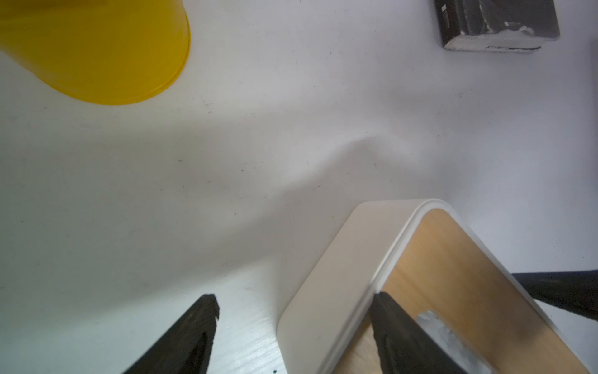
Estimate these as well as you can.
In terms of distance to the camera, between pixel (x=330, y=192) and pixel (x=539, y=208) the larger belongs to pixel (x=539, y=208).
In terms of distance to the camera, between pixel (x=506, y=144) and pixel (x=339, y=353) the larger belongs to pixel (x=506, y=144).
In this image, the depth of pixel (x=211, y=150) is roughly 0.139 m.
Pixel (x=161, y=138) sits 0.132 m from the camera.
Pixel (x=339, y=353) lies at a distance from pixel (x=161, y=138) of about 0.146 m.
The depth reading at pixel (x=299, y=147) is 0.156 m.
